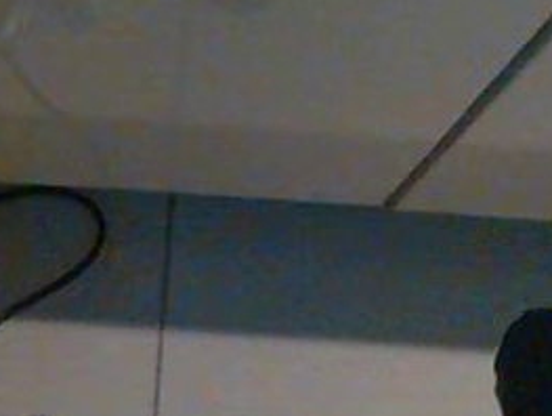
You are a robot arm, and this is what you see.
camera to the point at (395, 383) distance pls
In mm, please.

649 mm.

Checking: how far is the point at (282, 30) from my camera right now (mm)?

371 mm.

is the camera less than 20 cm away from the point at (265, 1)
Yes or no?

No.

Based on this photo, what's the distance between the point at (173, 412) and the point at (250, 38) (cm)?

34.9 cm.

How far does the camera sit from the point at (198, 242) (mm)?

661 mm.

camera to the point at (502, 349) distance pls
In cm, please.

10.9 cm.

